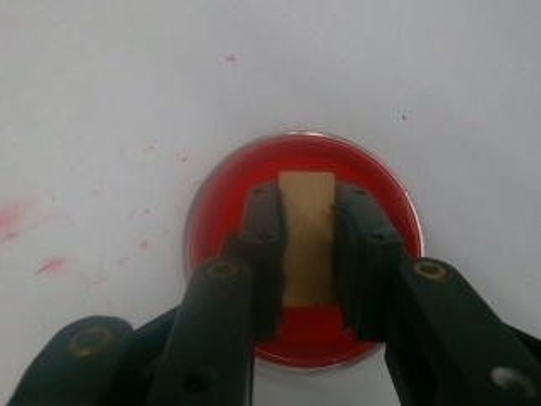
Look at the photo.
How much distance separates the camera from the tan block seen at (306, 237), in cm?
9.7 cm from the camera.

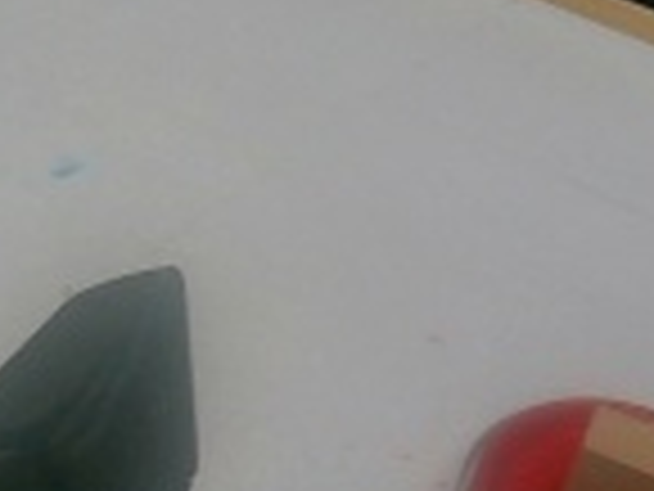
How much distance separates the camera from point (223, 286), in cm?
28.5 cm from the camera.

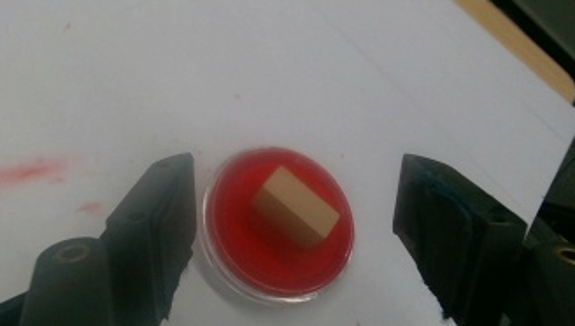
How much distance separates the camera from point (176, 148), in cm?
19.8 cm from the camera.

